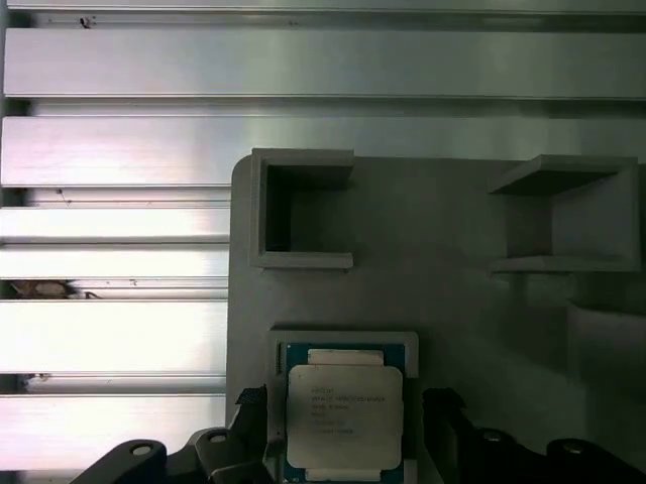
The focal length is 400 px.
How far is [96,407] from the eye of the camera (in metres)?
0.17

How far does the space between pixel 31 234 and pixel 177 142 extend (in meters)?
0.07

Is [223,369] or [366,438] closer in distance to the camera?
[366,438]

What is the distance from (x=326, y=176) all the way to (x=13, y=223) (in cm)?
13.8

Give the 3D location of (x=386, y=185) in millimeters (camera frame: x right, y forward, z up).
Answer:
(26, 167, 26)

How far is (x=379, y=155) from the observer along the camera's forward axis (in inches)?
6.82

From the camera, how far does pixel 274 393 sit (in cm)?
14.9

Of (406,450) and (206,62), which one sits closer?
(406,450)

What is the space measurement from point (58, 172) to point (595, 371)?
23.5 cm

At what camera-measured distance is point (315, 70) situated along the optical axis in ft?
0.57

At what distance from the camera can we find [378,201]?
0.17m

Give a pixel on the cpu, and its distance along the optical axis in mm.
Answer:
(345,415), 148 mm

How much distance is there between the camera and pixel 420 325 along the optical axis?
164 millimetres

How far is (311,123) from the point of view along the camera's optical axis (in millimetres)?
173

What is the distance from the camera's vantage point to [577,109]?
177 mm

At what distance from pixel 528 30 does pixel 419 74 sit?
0.06 meters

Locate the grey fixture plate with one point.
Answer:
[454, 292]

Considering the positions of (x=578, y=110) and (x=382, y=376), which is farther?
(x=578, y=110)

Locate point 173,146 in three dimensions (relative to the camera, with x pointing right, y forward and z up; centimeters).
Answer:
(-6.5, 17.3, 4.4)
